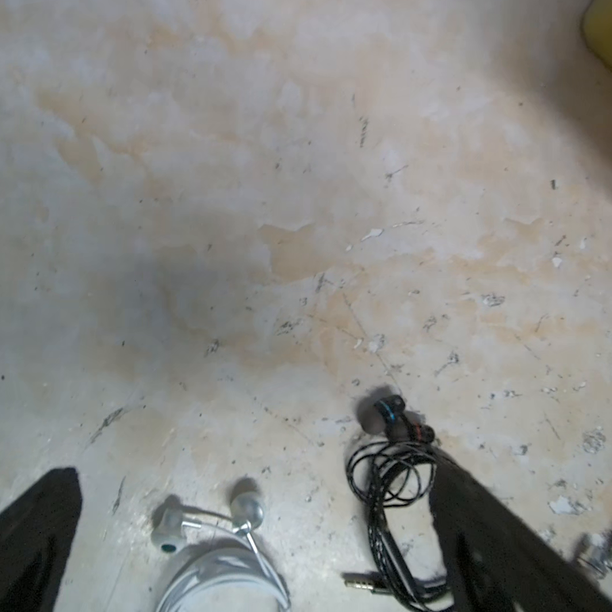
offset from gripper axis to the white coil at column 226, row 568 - Left by 1.6 cm, then down by 10.0 cm
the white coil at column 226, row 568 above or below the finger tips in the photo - Below
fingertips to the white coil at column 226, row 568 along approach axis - 3.4 cm
